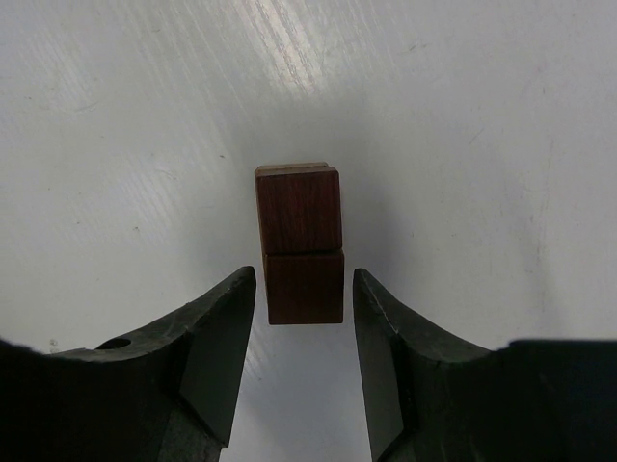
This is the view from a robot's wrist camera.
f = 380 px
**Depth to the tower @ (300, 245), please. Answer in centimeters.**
Approximately 14.1cm

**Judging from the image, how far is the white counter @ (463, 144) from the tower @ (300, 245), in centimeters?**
Approximately 8.3cm

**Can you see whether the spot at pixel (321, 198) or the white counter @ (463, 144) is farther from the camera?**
The white counter @ (463, 144)

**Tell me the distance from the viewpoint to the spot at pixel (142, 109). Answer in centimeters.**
Approximately 15.2cm

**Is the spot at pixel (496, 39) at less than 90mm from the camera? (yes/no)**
No

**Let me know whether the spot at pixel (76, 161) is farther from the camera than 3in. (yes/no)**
Yes

